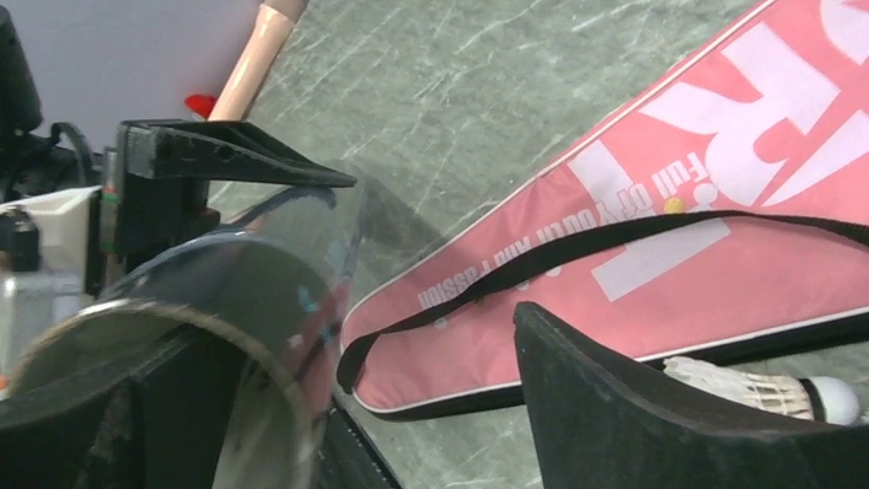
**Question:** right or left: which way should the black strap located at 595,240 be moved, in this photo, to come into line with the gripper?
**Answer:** left

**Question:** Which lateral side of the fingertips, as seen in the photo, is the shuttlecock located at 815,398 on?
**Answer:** right

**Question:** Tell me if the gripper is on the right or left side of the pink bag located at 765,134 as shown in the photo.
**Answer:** left

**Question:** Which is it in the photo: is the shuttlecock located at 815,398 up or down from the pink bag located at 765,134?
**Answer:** down

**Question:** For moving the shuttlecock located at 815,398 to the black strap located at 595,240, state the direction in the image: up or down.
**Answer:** up

